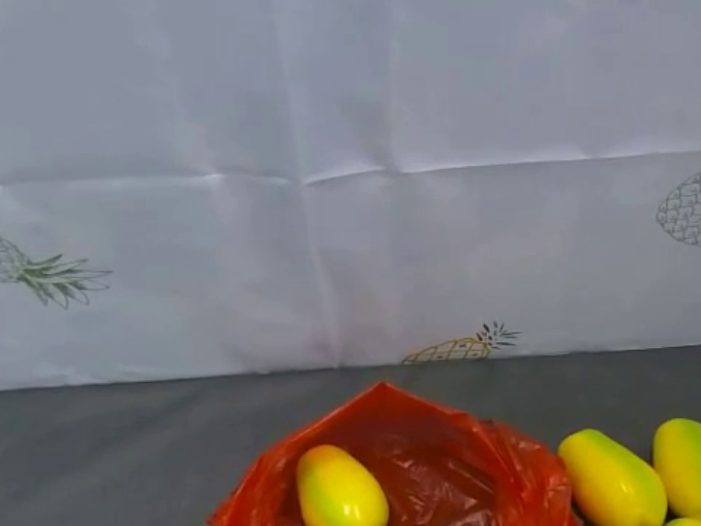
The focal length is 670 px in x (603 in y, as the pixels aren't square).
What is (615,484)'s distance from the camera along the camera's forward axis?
19.46 inches

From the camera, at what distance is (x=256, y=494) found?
493 mm

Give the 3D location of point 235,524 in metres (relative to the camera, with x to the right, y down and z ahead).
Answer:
(-0.085, 0.213, 0.476)

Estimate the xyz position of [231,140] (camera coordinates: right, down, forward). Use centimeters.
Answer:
(-8.2, -9.4, 49.6)

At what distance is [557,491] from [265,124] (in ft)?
1.183

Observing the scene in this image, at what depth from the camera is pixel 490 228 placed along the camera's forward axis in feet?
1.900

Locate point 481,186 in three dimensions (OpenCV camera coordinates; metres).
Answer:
(0.105, -0.067, 0.542)

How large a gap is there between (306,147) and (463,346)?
1.012 ft

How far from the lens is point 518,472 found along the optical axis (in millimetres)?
512

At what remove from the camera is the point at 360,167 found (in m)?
0.515

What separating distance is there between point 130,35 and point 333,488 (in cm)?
37.9

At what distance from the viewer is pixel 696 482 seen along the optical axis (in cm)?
49.7

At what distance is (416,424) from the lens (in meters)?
0.636

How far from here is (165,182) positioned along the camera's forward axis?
1.732ft

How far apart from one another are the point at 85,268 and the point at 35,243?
0.144 ft

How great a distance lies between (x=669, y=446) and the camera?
537mm
